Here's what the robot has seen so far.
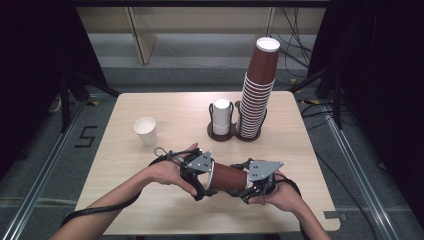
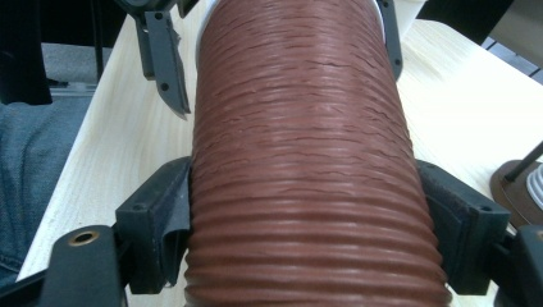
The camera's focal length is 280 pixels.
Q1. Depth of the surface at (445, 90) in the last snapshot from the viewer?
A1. About 35.5cm.

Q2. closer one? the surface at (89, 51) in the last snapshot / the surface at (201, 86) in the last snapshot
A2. The surface at (201, 86) in the last snapshot.

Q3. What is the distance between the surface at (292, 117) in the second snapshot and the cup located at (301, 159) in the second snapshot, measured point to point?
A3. About 1.0cm.

